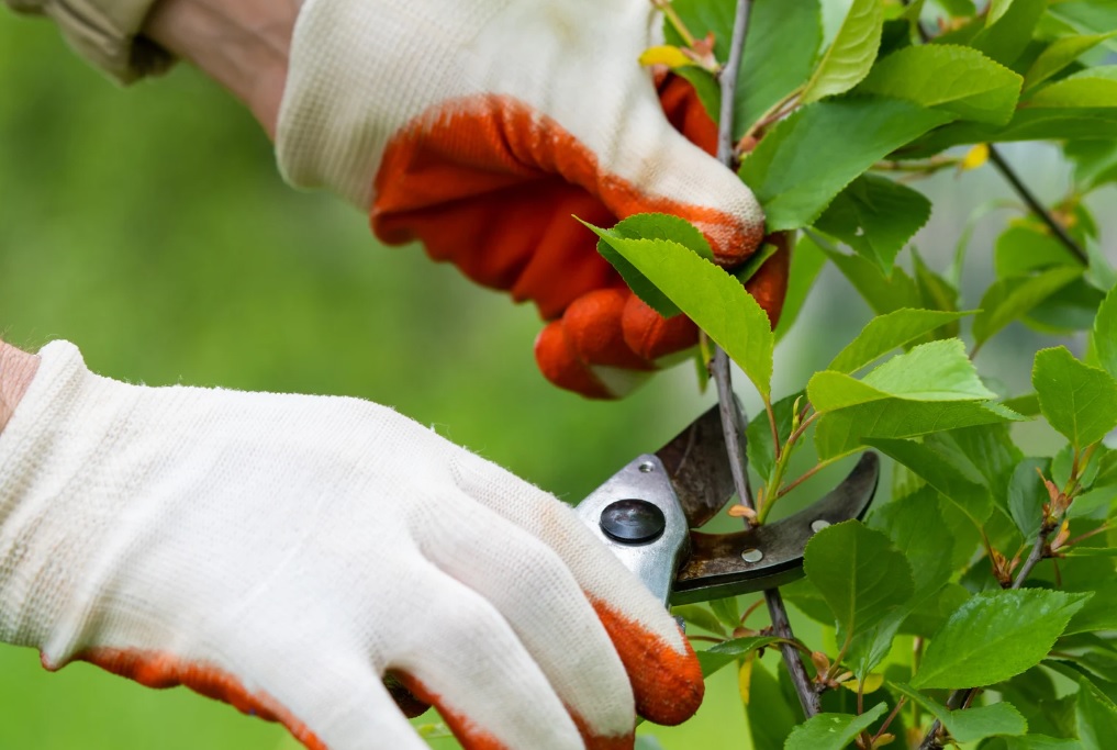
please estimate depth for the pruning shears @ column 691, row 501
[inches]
around 19.6 in
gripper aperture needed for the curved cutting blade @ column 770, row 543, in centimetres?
around 1.6 cm
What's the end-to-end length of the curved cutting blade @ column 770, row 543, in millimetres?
around 65 mm
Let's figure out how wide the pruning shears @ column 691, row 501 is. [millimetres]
around 52 mm
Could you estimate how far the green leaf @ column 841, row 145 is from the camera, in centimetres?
around 47.3 cm
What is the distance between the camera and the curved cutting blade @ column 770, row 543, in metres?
around 0.464 m
